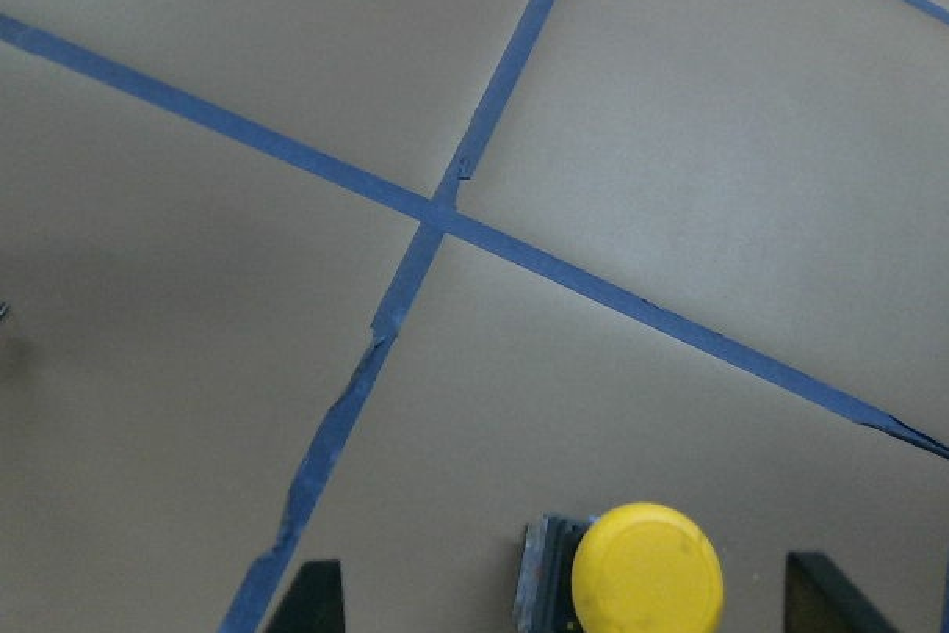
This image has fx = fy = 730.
TCP correction for the yellow button (mm): right 22, then down 7
the yellow button z-depth (mm): 175
